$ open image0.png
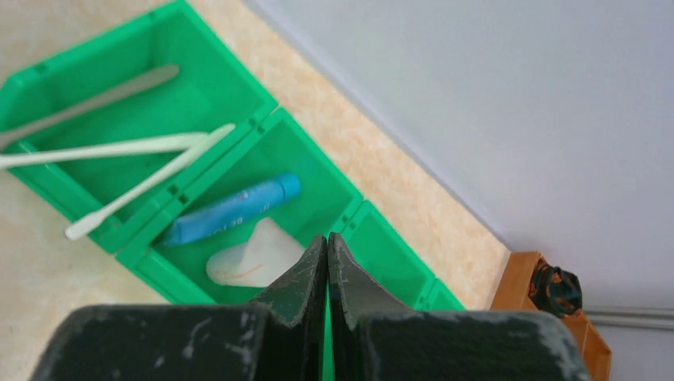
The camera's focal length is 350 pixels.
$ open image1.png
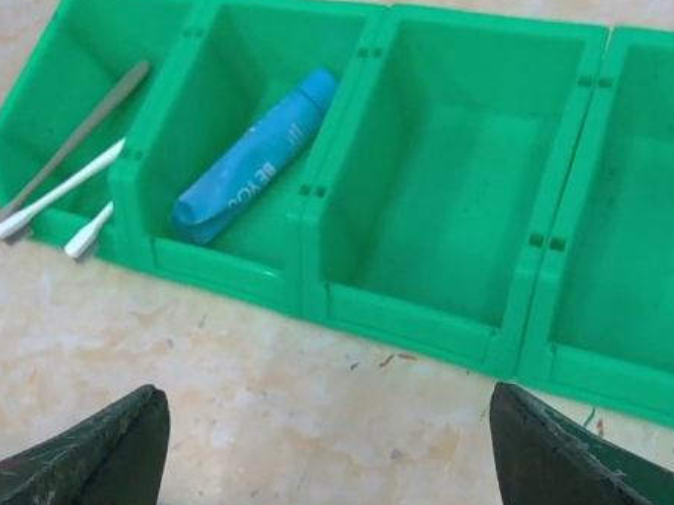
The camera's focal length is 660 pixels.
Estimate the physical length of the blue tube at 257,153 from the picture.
Around 14.4 cm long.

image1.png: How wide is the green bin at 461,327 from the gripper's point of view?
Something like 11.9 cm.

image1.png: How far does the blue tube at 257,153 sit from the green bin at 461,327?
Best guess: 18.4 cm.

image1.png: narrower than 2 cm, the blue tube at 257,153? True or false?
False

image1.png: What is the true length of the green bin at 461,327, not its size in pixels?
Roughly 18.2 cm.

